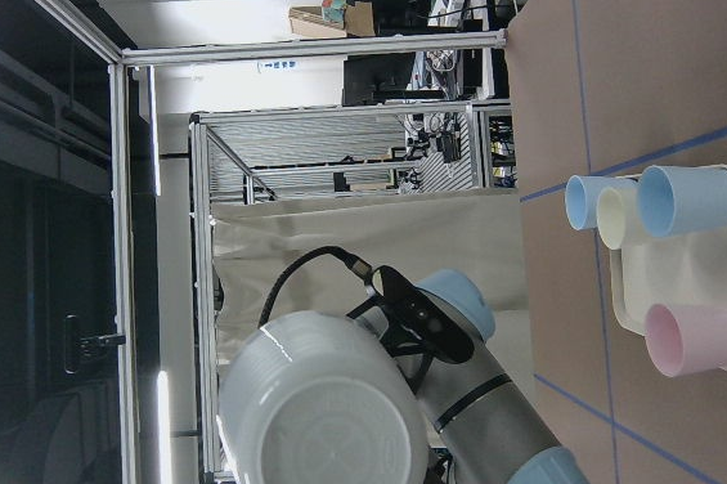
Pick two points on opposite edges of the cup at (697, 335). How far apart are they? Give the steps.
Real span: about 6.6 cm
Opposite edges: (697, 305), (697, 371)
Apparent span = 371 - 305 = 66 px
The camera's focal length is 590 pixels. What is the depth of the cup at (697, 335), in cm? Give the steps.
Distance from the camera = focal length * real span / apparent span = 590 * 6.6 / 66 = 59.0 cm
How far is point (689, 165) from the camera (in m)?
0.70
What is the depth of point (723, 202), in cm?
59.0
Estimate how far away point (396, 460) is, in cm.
30.2
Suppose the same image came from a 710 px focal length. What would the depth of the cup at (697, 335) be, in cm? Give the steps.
Distance from the camera = focal length * real span / apparent span = 710 * 6.6 / 66 = 71.0 cm
